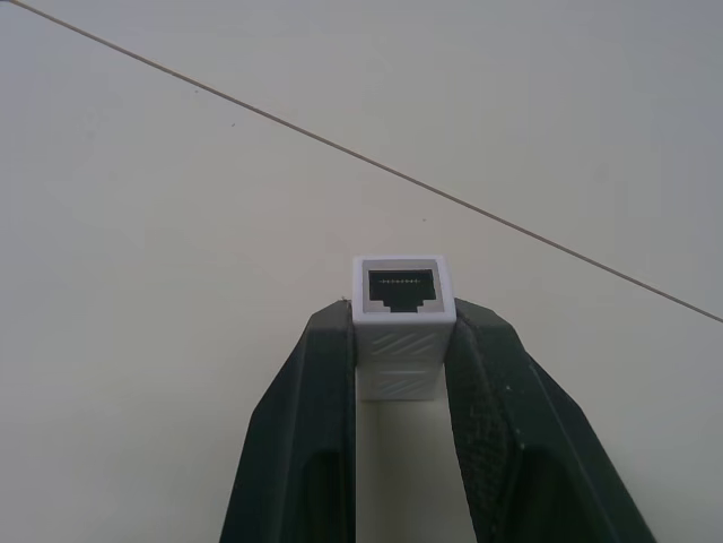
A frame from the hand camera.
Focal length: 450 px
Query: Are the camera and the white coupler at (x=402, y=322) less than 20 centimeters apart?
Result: Yes.
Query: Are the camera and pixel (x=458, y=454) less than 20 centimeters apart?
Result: Yes.
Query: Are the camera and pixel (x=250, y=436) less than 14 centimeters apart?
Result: Yes.
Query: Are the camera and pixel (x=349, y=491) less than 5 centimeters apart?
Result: No.
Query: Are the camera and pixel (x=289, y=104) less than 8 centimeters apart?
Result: No.
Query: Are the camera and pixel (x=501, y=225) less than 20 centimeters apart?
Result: Yes.
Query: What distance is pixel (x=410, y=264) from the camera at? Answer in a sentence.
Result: The camera is 9.0 centimeters from pixel (x=410, y=264).
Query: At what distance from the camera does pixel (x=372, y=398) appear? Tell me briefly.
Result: Looks like 10.3 centimeters.
